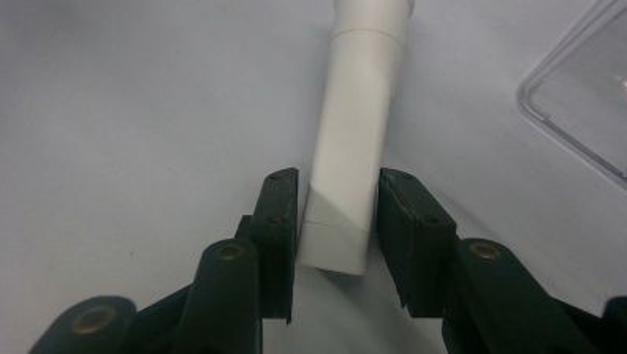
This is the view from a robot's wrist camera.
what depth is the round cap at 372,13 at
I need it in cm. around 10.1 cm
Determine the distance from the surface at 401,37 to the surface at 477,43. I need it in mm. around 36 mm
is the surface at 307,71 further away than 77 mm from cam yes
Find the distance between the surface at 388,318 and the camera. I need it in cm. around 10.7 cm
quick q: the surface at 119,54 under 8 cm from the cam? no
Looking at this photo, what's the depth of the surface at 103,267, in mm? around 119 mm
